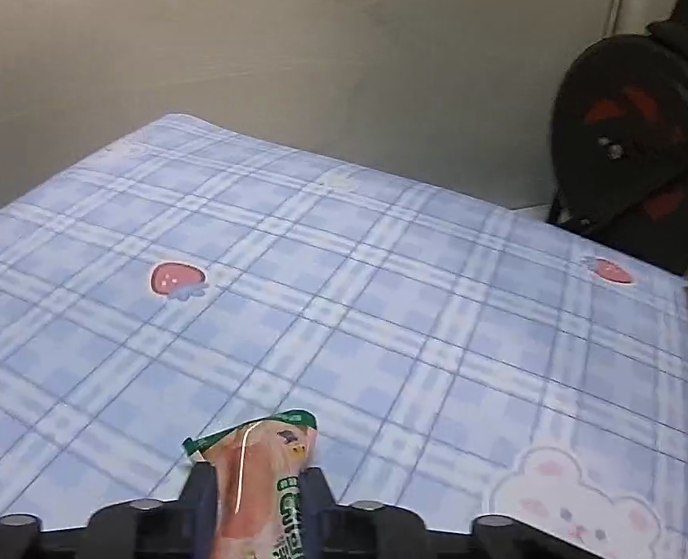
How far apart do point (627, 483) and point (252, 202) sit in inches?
8.02

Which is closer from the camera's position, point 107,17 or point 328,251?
point 328,251

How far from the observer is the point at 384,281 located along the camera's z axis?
239mm

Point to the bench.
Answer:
(79,311)

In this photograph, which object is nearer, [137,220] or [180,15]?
[137,220]

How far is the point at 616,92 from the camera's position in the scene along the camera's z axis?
973 millimetres

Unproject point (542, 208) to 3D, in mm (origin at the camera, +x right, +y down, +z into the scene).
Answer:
(486, -178, 1386)

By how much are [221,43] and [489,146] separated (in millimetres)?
623

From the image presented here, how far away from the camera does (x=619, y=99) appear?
3.188 feet

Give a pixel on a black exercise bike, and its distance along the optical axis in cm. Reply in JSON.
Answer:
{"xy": [653, 123], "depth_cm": 91.8}

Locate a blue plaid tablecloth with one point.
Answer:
(346, 280)

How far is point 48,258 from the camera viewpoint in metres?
0.24

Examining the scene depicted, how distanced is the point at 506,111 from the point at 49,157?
88.2 centimetres

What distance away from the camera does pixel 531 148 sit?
50.15 inches

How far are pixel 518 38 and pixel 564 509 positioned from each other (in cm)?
111.8

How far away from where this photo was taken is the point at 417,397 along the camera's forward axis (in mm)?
190

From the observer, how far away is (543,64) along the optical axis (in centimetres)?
115.4

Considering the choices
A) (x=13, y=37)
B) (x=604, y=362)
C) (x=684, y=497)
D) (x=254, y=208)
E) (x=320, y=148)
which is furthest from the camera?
(x=320, y=148)

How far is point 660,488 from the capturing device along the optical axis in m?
0.17

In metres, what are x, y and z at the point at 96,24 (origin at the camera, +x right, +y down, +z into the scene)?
(-0.334, -0.371, 0.731)
